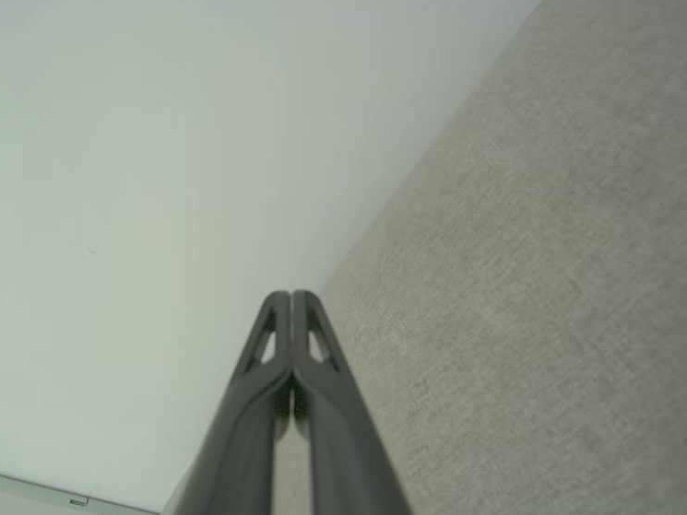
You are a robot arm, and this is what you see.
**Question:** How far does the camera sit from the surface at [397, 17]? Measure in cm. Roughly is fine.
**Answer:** Approximately 51 centimetres.

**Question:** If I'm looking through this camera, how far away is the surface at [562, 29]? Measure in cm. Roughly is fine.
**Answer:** Around 30 centimetres.

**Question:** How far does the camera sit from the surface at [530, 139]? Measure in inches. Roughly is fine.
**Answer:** Its depth is about 11 inches.

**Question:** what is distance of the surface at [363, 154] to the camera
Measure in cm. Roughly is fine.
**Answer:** Its depth is about 58 centimetres.

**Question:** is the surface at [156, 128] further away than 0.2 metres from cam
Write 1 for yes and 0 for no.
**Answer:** 1

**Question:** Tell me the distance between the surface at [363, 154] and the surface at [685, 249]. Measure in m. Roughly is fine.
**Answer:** Somewhere around 0.44 metres.

